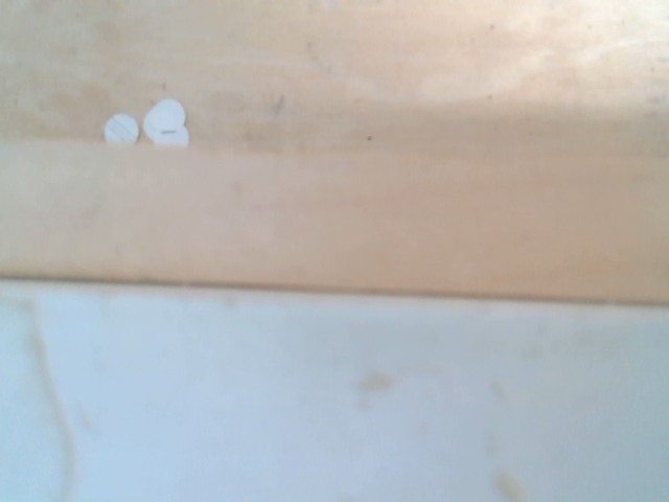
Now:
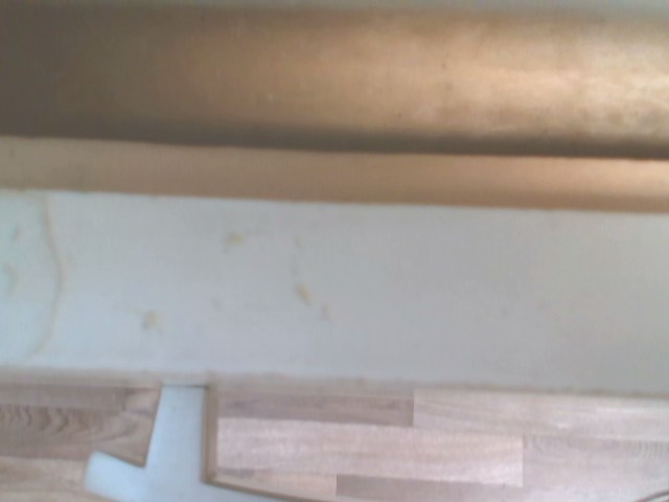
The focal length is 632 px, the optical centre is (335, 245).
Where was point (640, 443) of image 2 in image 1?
out of view
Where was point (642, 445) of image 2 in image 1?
out of view
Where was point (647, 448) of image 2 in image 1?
out of view
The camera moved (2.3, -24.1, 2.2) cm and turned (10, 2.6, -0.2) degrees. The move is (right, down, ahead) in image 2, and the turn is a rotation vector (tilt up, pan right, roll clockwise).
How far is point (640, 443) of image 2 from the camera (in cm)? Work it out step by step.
Same point in image 1: out of view, so can't triangulate
Estimated depth ≈ 87.1 cm
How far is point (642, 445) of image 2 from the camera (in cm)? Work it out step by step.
Same point in image 1: out of view, so can't triangulate
Estimated depth ≈ 87.1 cm
